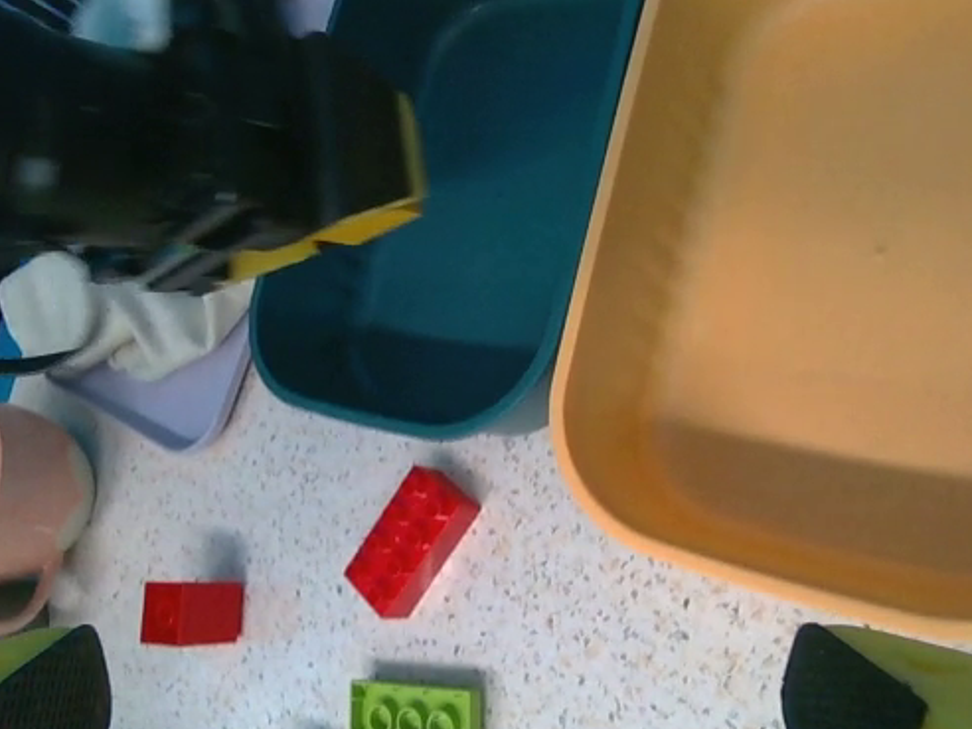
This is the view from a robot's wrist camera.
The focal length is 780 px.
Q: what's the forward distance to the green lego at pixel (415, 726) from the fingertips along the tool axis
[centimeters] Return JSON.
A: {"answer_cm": 16.5}
